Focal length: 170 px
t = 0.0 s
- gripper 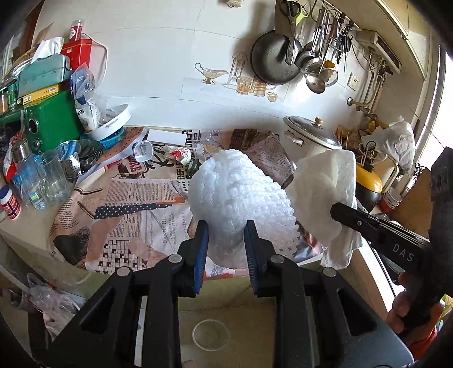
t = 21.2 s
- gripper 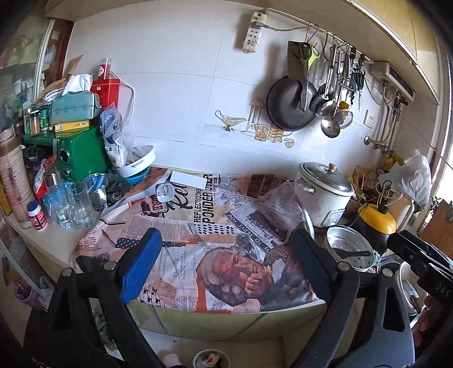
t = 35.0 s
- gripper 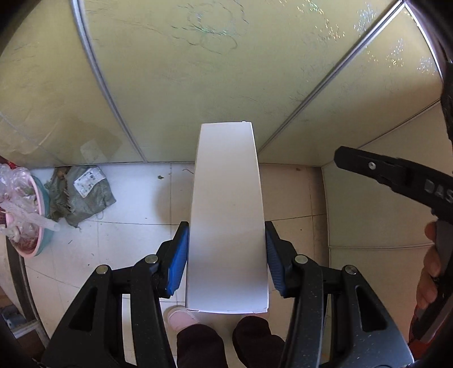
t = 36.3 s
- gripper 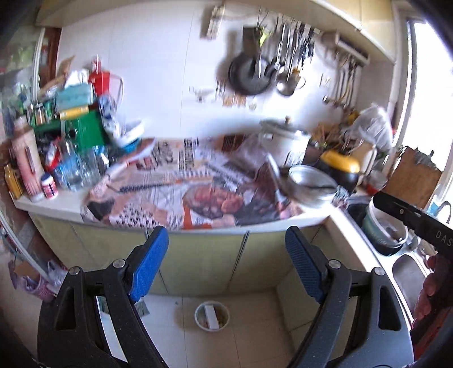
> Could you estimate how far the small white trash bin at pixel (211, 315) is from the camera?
0.708 metres.
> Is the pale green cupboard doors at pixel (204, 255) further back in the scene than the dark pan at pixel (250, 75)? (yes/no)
No.
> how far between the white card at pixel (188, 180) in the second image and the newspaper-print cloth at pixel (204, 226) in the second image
0.259 metres.
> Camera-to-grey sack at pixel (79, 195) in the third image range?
0.423 metres.
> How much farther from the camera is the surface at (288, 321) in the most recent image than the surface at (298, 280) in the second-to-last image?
0.671 metres.
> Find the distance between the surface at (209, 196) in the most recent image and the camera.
0.582 metres.
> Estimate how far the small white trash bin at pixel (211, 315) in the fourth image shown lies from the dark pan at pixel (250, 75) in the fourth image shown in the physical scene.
1.218 metres.
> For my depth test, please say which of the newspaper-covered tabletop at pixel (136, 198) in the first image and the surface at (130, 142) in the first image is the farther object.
The surface at (130, 142) in the first image.
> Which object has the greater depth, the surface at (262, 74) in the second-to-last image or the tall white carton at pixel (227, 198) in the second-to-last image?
The surface at (262, 74) in the second-to-last image.
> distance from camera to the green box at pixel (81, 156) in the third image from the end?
0.427 metres.
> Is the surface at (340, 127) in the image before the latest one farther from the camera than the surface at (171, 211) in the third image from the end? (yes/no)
No.
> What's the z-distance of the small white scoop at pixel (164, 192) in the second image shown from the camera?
0.612 metres.
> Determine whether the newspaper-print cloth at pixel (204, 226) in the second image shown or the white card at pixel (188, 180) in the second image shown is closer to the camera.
The newspaper-print cloth.
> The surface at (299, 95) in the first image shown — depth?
0.677 metres.
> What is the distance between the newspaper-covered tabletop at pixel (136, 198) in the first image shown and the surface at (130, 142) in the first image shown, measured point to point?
0.253 metres.
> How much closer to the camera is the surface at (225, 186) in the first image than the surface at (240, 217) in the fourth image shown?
0.385 metres.
